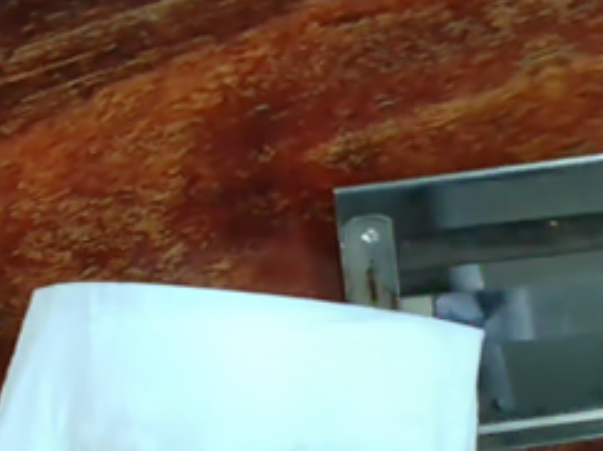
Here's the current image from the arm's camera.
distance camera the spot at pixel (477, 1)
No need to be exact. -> Roughly 41 centimeters
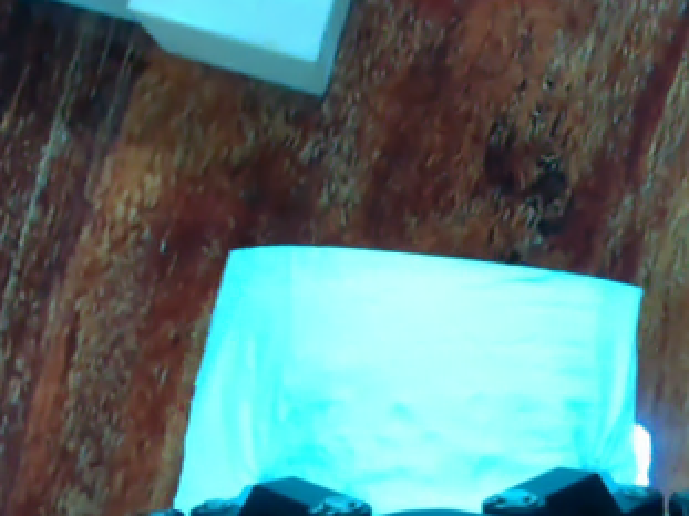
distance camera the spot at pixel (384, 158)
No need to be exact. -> Roughly 37 centimeters
